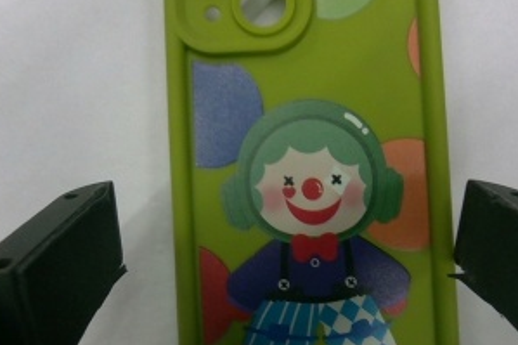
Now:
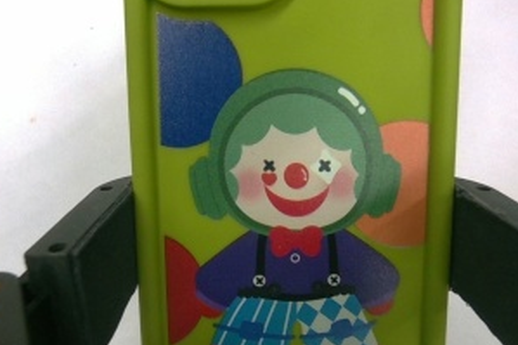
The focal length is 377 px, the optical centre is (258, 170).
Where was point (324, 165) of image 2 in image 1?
moved
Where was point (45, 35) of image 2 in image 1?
out of view
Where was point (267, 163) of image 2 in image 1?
moved
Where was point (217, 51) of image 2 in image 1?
moved
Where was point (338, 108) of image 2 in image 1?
moved
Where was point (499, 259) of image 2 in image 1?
on the gripper
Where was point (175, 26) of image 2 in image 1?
moved
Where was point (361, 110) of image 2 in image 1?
moved
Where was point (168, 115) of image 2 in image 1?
moved
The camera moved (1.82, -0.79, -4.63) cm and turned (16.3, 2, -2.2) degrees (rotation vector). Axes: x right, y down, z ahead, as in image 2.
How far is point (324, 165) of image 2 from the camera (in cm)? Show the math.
Match in image 1: it moved, so can't triangulate
Depth by eye ≈ 8.0 cm
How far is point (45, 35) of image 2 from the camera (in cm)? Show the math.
Match in image 1: out of view, so can't triangulate
Depth by eye ≈ 19.2 cm
